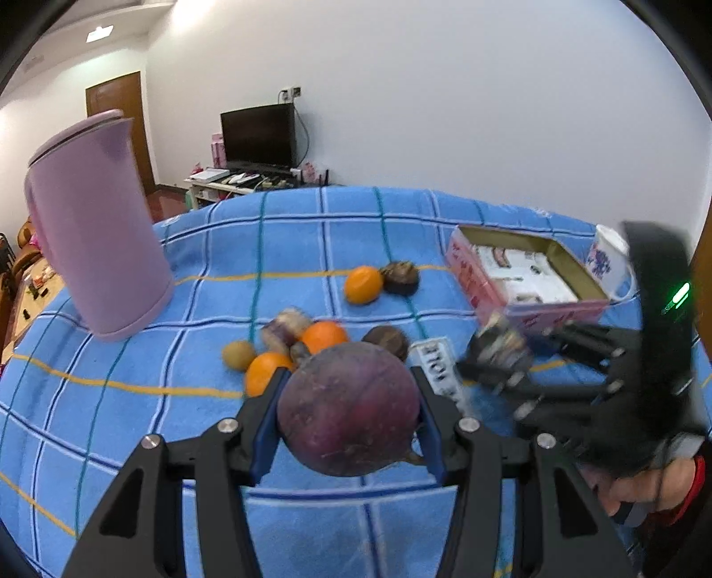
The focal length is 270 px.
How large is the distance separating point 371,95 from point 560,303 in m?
1.467

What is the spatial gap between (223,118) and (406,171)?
1478 millimetres

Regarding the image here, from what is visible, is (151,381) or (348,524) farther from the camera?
(151,381)

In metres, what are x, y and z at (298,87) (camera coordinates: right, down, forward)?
(-0.322, -1.387, 1.307)

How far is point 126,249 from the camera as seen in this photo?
0.201 meters

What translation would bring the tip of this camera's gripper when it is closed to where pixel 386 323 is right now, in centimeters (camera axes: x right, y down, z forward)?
(3.6, -1.7, 12.5)

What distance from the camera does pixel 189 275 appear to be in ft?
1.002

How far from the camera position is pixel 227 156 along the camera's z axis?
179.5 centimetres

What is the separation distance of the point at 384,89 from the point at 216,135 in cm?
150.2

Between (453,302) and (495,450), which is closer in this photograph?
(495,450)

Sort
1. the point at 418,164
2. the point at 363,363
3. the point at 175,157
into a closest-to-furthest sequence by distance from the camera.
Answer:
the point at 363,363
the point at 418,164
the point at 175,157

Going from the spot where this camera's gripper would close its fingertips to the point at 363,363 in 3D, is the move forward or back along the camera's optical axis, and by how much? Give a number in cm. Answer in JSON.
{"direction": "back", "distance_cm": 4.8}

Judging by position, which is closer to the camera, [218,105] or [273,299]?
[273,299]

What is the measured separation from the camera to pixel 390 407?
7.9 centimetres

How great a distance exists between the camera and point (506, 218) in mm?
364

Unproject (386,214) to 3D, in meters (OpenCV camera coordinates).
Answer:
(0.050, -0.121, 0.348)

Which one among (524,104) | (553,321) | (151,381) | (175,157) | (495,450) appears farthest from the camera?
(175,157)

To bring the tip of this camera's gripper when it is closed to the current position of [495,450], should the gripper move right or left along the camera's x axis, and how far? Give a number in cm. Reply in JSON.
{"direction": "right", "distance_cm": 4.2}

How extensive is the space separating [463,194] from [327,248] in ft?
3.920

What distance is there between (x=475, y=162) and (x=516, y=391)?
1.326m

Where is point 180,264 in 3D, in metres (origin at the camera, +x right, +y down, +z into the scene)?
(-0.229, -0.055, 0.318)

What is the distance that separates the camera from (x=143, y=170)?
110.41 inches

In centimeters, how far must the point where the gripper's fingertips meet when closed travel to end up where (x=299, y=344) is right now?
7.1

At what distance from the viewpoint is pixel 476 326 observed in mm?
258

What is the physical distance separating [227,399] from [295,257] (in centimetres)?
18.7

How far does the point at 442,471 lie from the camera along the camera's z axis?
2.45 inches

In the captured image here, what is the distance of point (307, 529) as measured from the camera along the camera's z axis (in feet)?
0.392
